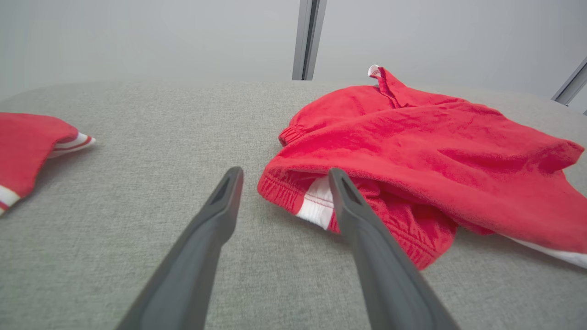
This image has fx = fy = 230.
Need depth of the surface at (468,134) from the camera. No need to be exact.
22 cm
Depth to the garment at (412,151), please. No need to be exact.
19 cm
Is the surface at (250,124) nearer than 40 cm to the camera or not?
Yes
